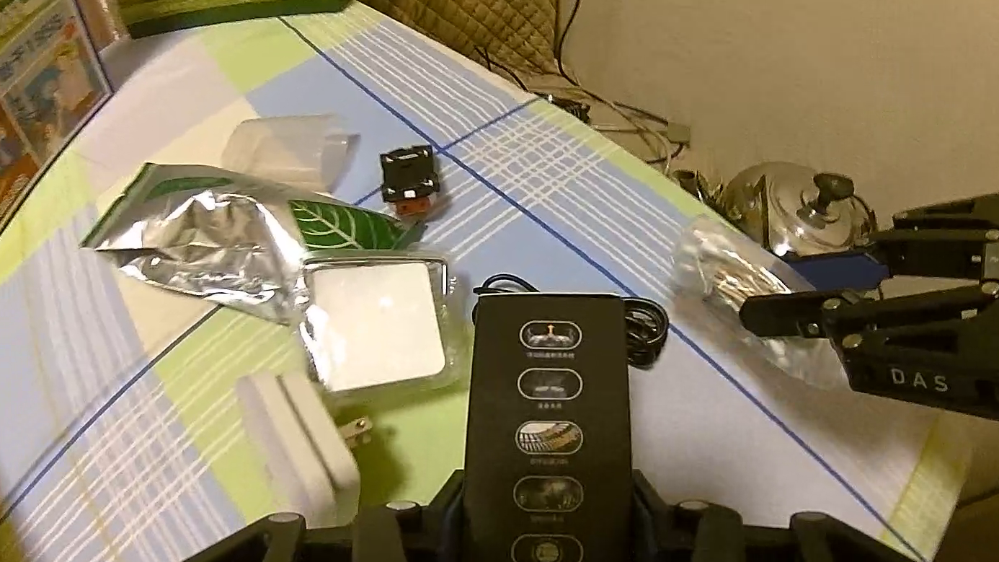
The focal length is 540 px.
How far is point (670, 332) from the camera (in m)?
0.28
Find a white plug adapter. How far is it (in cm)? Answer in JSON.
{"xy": [298, 444], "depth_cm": 17.1}
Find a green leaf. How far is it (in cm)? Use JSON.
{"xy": [205, 242], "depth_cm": 23.8}
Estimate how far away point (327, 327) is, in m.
0.22
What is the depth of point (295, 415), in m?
0.18
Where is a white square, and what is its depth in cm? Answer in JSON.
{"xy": [381, 328], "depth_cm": 22.4}
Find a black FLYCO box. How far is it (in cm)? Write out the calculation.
Pixel: (548, 429)
Edge pixels: (465, 461), (631, 461)
Size in pixels = 631 − 465 = 166 px
True size ≈ 4.0 cm
Distance from the camera = focal length × true size / size in pixels = 540 × 4.0 / 166 = 13.0 cm
